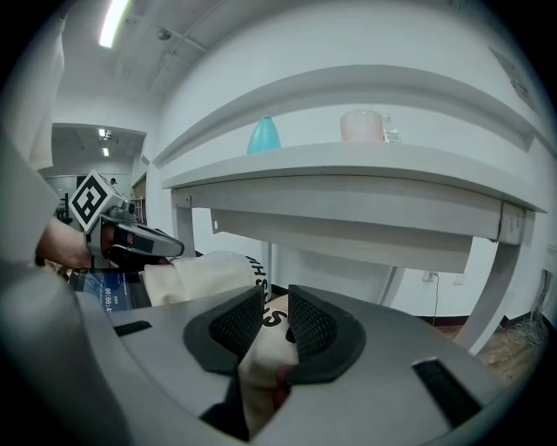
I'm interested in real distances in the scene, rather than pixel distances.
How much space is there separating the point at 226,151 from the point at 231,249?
895 millimetres

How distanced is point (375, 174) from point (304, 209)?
0.091m

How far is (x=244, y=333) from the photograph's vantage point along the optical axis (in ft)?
0.245

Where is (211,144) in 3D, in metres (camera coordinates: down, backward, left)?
(-0.813, -1.177, 0.692)

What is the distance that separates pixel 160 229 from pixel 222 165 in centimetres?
314.6

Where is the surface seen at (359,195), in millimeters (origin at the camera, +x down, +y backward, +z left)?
(-29, -131, -91)

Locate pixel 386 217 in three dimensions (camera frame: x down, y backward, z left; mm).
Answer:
(-5, -120, -121)

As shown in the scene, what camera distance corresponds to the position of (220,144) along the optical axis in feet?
3.617

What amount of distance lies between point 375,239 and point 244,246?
98.4 cm

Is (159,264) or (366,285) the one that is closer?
(159,264)

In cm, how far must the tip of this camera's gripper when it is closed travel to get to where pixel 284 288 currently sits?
93.1

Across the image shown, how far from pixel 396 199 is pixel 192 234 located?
475 millimetres

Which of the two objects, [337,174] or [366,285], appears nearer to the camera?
[337,174]

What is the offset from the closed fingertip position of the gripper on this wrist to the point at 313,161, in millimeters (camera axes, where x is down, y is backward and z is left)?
(-112, -13, -43)

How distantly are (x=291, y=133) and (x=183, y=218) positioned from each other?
810 millimetres

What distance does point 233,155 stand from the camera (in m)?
1.031

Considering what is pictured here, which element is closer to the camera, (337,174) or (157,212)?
(337,174)

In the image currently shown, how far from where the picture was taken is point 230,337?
6.4 centimetres

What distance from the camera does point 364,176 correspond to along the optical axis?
4.88 inches

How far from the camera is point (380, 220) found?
124mm

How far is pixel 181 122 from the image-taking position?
1.231 metres

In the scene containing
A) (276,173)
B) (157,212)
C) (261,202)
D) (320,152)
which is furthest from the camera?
(157,212)

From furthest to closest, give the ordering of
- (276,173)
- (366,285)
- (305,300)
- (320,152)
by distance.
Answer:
(366,285)
(276,173)
(320,152)
(305,300)

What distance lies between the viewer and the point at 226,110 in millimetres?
903

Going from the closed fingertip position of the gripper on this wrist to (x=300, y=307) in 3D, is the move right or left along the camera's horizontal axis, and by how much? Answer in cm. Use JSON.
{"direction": "right", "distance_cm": 2.4}

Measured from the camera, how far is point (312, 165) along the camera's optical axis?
0.121m

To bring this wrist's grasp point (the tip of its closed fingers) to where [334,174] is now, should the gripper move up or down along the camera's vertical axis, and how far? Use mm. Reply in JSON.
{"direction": "up", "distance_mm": 106}
